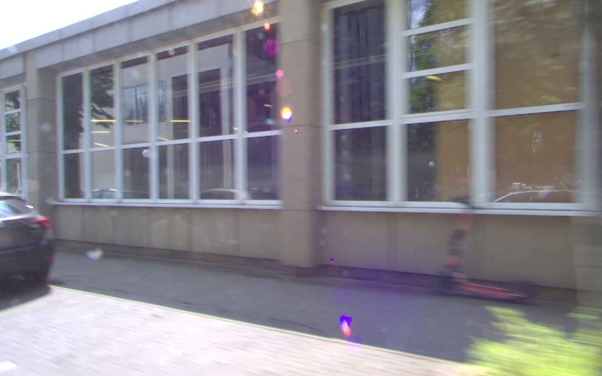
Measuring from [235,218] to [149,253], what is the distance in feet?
8.22

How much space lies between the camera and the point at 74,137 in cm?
1126

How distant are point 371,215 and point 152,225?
16.0ft

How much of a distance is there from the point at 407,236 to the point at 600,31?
410 centimetres

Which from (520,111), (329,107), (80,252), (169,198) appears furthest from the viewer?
(80,252)

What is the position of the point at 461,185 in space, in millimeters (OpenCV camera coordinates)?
(2212, -33, 5840)

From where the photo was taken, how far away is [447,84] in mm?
5912

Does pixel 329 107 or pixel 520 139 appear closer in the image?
pixel 520 139

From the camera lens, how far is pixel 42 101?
1059cm

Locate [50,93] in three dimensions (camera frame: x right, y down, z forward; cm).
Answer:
(-619, -225, 1073)

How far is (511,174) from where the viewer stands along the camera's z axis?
549 cm

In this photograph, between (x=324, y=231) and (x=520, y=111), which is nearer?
(x=520, y=111)

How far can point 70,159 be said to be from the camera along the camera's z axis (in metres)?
11.3

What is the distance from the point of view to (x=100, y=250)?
992cm

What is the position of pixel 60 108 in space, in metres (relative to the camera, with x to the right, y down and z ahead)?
(-6.05, -1.93, 10.92)

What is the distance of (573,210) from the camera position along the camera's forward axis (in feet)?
16.5

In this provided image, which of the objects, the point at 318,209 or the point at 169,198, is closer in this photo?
the point at 318,209

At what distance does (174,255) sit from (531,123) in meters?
6.64

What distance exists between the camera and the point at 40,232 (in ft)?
20.4

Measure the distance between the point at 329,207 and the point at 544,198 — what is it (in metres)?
2.98

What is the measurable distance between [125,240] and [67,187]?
296 cm

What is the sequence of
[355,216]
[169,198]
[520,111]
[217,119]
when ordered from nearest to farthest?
[520,111], [355,216], [169,198], [217,119]

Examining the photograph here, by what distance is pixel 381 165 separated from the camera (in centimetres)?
728
